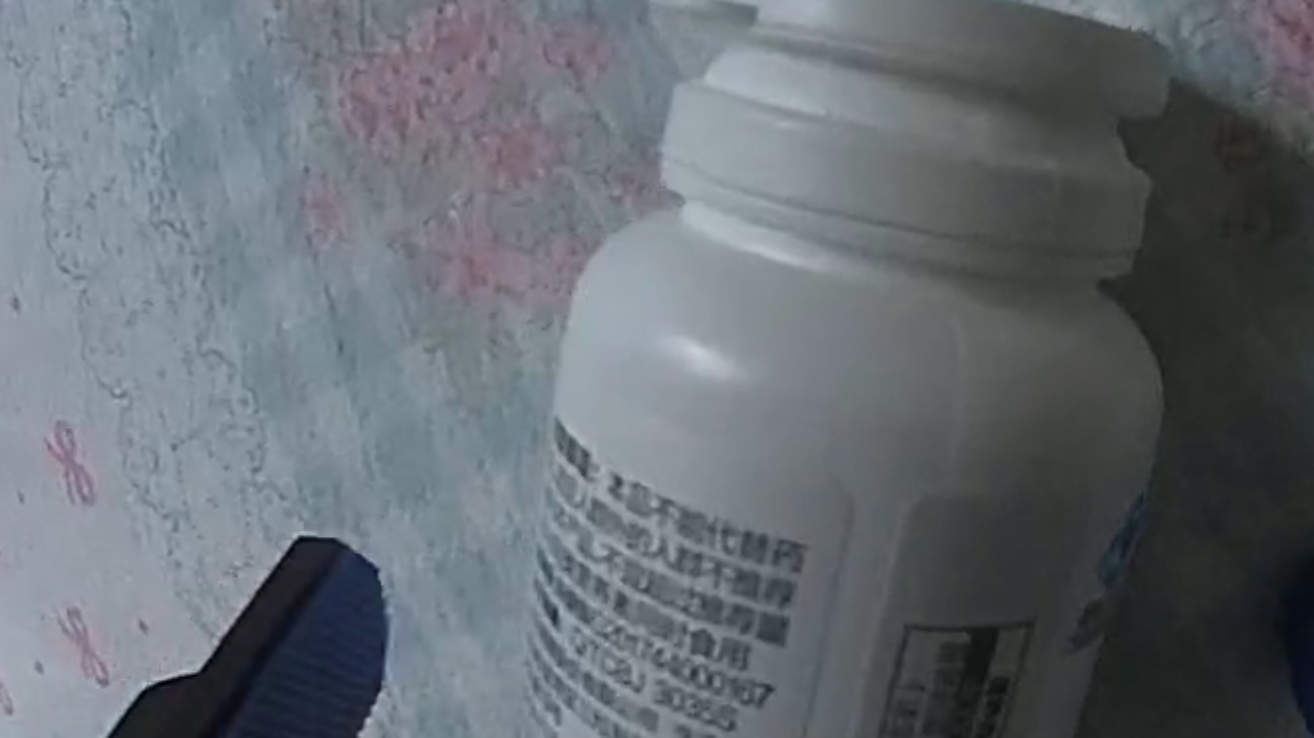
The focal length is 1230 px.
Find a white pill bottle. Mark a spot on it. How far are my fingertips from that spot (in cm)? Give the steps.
Where the fingertips would meet: pixel (837, 568), depth ~ 12.9 cm
White pill bottle: pixel (852, 425), depth ~ 7.8 cm
Ahead = object depth - fingertip depth = 7.8 - 12.9 = -5.1 cm
Right of the fingertips ~ 0.1 cm
Down from the fingertips ~ -2.4 cm
Total distance = sqrt(ahead**2 + right**2 + down**2) = sqrt((-5.1)**2 + 0.1**2 + (-2.4)**2) = 5.6 cm
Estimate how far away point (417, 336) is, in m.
0.14
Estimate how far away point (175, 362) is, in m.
0.17
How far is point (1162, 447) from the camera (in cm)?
10.9
